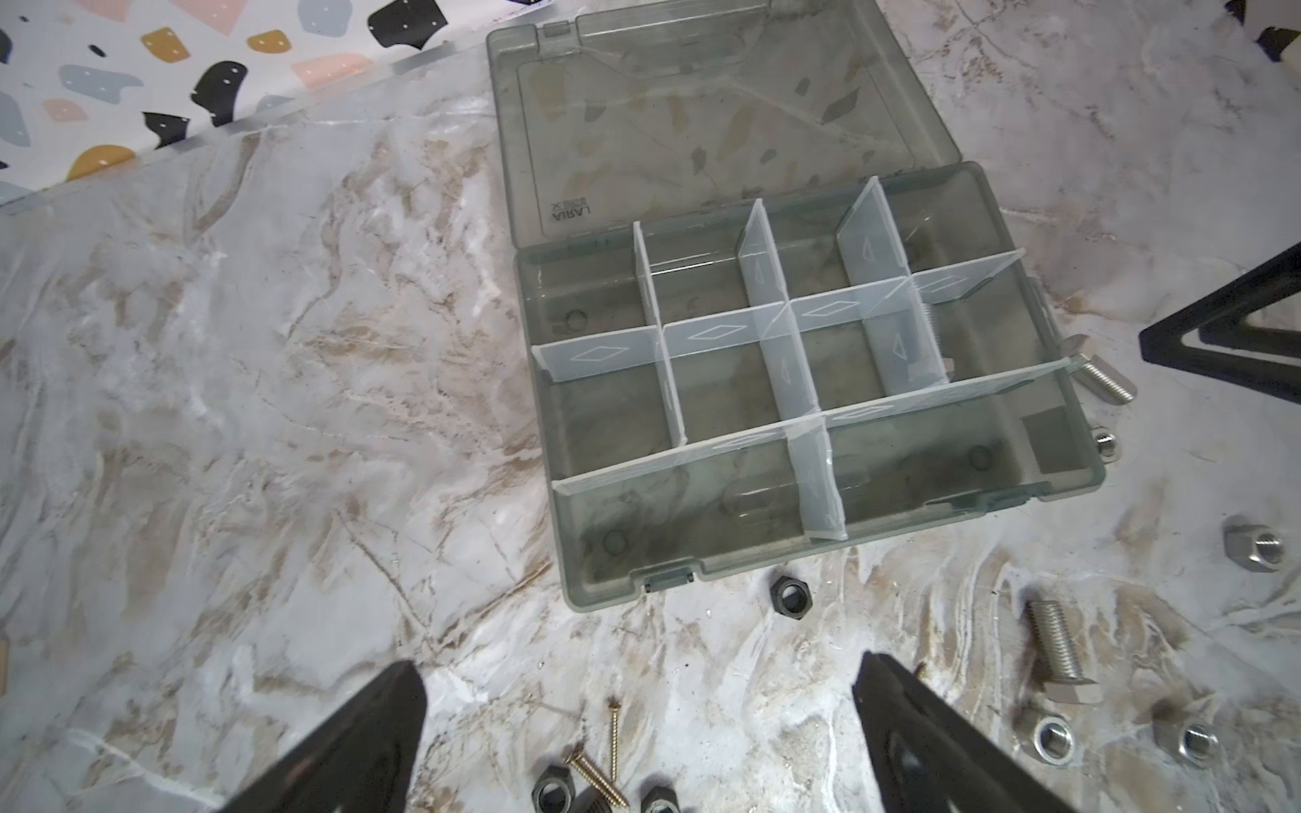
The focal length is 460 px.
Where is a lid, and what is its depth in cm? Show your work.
Pixel: (679, 106)
Endpoints: (501, 140), (906, 61)
Size in pixels = sqrt((906 - 501)**2 + (140 - 61)**2) = 413 px
Real size ~ 31.0 cm
Depth = focal length * real size / size in pixels = 460 * 31.0 / 413 = 34.5 cm
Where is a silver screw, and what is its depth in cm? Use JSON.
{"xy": [1068, 687], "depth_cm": 25.2}
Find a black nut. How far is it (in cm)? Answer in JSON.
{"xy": [793, 599], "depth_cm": 27.9}
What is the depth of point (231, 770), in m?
0.260
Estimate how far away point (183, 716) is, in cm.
26.5
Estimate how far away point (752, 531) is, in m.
0.288
